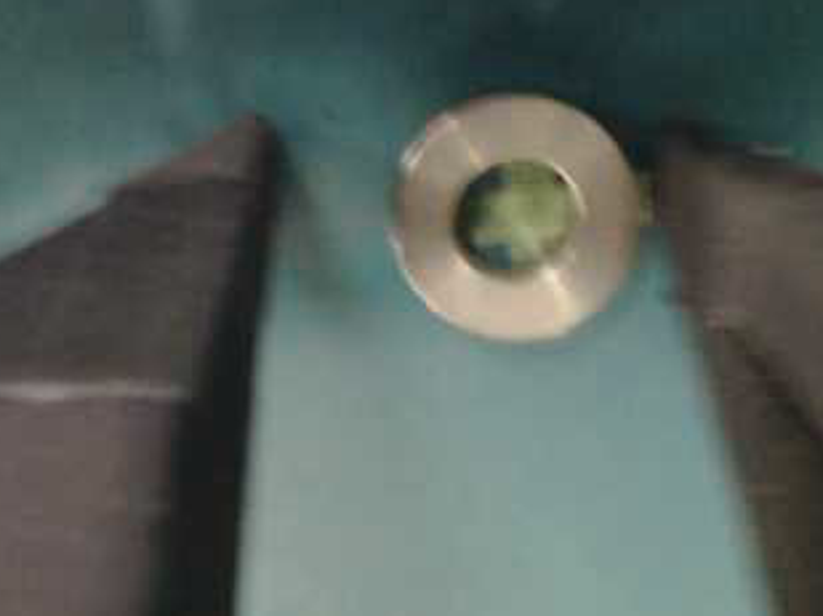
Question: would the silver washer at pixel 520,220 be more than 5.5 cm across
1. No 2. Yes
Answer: 1

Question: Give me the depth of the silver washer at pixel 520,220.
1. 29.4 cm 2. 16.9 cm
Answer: 2

